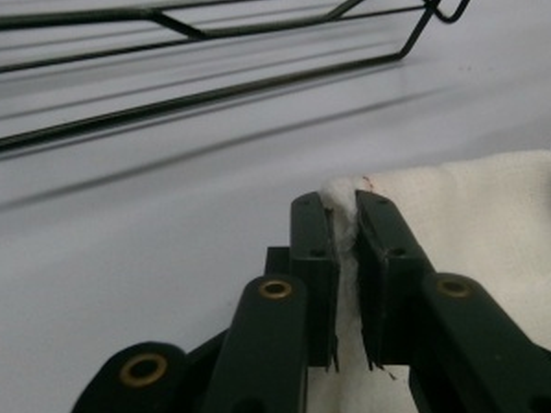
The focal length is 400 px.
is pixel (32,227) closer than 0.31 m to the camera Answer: Yes.
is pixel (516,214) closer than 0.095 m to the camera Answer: No.
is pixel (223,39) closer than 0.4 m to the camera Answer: Yes.
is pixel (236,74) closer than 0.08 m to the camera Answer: No.
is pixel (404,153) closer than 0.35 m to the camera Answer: Yes.
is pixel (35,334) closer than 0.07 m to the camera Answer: No.
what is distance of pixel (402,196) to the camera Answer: 0.101 m.
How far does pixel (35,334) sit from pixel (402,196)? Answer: 0.107 m.
